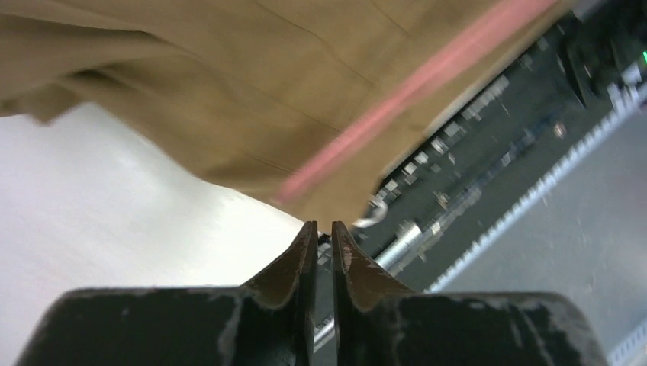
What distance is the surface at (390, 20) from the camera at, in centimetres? About 20.5 centimetres
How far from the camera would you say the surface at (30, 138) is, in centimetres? About 18.2 centimetres
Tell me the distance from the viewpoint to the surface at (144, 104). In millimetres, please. About 179 millimetres
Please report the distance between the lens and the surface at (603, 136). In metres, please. About 0.321 metres
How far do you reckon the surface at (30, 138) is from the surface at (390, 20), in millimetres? About 220 millimetres
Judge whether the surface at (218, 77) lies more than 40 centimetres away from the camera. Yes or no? No
